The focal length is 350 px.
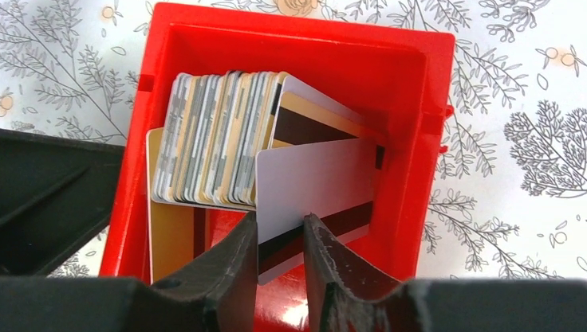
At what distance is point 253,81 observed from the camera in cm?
13.3

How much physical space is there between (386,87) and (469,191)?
0.083 metres

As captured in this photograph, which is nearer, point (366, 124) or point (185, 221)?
point (185, 221)

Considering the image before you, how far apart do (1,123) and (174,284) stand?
9.89 inches

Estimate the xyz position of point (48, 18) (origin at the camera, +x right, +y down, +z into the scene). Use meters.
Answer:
(-0.174, -0.104, 0.240)

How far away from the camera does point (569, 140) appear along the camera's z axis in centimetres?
18.8

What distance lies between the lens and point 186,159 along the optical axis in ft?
0.438

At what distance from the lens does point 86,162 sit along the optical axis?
138mm

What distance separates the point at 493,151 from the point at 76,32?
0.910ft

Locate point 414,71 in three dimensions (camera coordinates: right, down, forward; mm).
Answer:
(47, -37, 137)

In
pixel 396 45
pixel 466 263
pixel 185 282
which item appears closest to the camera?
pixel 185 282

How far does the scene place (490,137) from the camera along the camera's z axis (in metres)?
0.194

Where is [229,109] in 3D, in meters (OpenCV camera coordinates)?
(-0.025, -0.022, 0.134)

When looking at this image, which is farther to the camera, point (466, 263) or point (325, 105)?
point (466, 263)

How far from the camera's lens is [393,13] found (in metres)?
0.207

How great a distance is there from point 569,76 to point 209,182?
0.199 meters

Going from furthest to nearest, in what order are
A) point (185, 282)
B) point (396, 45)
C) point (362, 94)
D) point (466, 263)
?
point (466, 263)
point (362, 94)
point (396, 45)
point (185, 282)

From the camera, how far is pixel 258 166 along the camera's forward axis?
0.119 m

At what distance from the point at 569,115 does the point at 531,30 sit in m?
0.051

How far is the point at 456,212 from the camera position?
0.631 feet

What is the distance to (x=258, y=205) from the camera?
0.119 meters

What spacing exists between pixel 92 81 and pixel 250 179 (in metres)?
0.170
